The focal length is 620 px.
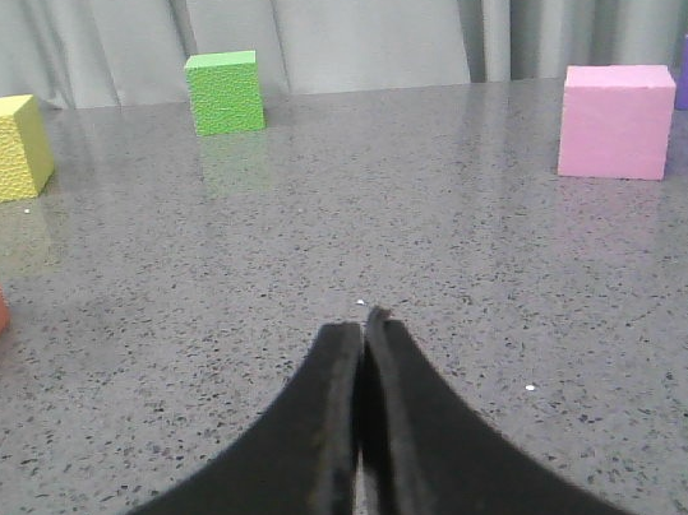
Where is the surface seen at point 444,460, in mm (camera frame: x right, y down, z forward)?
(11, 23, 72)

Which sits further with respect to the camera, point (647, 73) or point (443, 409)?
point (647, 73)

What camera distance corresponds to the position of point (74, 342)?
0.282 metres

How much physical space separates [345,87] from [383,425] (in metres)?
0.621

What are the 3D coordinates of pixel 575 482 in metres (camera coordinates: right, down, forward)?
(0.069, 0.067, 0.192)

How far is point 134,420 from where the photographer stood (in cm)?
23.4

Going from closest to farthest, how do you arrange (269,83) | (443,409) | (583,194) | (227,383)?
(443,409), (227,383), (583,194), (269,83)

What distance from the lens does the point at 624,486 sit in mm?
189

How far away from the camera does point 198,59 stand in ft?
1.829

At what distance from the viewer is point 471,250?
32.6cm

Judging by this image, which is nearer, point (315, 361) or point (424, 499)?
point (424, 499)

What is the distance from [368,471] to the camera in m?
0.105

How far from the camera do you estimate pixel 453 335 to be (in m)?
0.261

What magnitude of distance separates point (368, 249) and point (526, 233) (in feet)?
0.283

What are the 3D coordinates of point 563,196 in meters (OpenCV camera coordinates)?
(0.134, -0.037, 0.377)

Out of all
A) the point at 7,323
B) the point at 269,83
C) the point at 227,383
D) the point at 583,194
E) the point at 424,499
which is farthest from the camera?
the point at 269,83

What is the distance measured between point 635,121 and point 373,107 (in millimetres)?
279

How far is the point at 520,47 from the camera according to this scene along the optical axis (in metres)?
0.674

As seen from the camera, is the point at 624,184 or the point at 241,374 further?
the point at 624,184

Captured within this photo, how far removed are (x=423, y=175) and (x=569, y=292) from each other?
6.68 inches

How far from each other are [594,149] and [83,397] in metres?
0.318

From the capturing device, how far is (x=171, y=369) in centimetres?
25.8

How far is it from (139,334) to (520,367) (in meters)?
0.163
